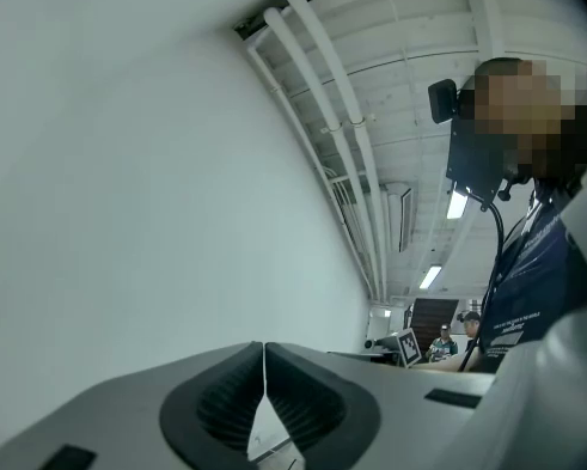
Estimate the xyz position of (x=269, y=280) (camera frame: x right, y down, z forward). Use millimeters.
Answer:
(-165, 320, 1227)

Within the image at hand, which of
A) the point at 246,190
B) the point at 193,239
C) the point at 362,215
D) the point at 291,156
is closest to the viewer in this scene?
the point at 193,239

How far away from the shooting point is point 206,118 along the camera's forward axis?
83.5 centimetres

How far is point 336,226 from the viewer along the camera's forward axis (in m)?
2.708

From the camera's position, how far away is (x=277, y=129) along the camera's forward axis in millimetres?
1536

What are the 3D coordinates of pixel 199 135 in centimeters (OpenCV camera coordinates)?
(-46.8, -52.5, 79.5)

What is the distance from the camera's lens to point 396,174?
235.8 cm

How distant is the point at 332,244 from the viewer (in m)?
2.466

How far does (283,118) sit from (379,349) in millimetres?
1955

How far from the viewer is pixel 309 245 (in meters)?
1.821

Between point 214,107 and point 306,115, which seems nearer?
point 214,107

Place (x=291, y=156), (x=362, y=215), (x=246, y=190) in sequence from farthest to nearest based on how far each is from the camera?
(x=362, y=215)
(x=291, y=156)
(x=246, y=190)

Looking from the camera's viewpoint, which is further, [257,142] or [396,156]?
[396,156]

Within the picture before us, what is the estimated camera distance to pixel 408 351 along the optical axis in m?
0.297

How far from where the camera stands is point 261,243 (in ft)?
3.884

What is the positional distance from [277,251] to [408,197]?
2.067 metres

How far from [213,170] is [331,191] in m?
1.687

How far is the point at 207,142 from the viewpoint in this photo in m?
0.841

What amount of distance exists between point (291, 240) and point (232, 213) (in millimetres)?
660

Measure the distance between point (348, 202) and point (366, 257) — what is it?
5.422 feet

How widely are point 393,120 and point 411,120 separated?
0.201 m

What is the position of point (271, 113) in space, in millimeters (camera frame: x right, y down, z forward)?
(-166, -1117, 1485)

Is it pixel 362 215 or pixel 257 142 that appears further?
pixel 362 215
